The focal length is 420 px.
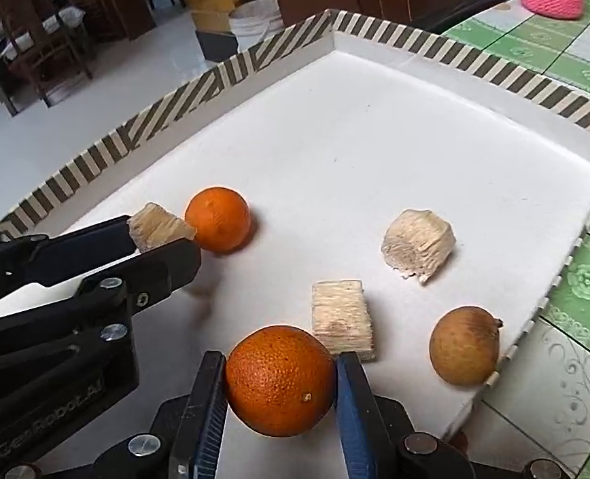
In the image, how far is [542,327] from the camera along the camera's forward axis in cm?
14.8

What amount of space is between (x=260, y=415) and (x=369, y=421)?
0.031 meters

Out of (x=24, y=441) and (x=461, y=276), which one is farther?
(x=461, y=276)

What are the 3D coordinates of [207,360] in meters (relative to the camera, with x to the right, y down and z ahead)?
(-0.024, 0.033, 0.111)

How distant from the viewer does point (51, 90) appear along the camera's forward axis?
8.945 feet

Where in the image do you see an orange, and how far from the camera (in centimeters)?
(280,380), 10.2 centimeters

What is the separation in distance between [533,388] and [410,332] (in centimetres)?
5.5

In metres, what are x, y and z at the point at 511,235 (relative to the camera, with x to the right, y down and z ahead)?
(0.101, -0.003, 0.177)

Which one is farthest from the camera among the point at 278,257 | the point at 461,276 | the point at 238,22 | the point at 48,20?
the point at 48,20

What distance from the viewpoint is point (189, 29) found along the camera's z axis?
285.0cm

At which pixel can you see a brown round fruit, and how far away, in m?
(465, 344), 0.127 m

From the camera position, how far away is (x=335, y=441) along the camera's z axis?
13.4cm

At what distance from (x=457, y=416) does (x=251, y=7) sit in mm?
2029

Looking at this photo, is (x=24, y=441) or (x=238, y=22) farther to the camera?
(x=238, y=22)

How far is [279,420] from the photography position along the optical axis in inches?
3.99

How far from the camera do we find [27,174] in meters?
1.942

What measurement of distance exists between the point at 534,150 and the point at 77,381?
0.793ft

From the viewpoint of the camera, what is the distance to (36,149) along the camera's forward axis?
2.136 m

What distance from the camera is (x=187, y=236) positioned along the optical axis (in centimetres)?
16.8
